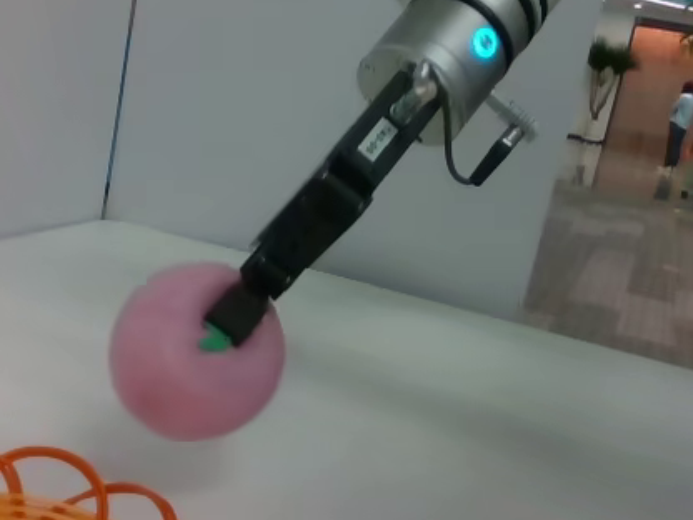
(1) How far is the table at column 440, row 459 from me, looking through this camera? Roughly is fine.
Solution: 50 cm.
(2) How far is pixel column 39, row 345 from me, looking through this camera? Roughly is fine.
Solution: 54 cm.
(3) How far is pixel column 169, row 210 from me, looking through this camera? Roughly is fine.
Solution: 85 cm.
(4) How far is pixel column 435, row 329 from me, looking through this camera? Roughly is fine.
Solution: 72 cm.
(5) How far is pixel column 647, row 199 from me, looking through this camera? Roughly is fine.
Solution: 371 cm.
